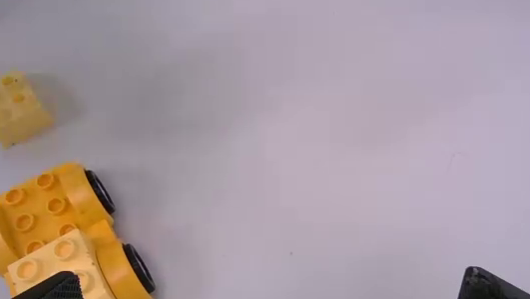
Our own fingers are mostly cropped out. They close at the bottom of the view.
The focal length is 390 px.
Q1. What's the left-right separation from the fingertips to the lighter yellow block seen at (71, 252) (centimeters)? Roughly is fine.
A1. 8 cm left

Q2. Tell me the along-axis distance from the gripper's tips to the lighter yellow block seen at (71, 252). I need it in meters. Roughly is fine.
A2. ~0.06 m

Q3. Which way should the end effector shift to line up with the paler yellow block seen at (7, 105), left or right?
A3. Left

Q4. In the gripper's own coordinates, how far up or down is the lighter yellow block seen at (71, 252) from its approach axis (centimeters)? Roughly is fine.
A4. 4 cm down

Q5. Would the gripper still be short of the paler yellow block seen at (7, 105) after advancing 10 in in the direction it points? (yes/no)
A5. No

